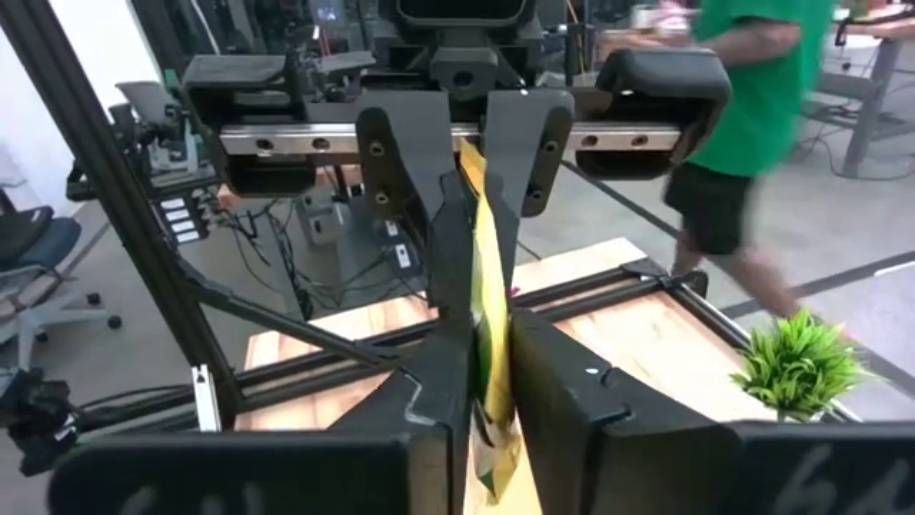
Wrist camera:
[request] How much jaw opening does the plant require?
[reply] Approx. 0.113 m.
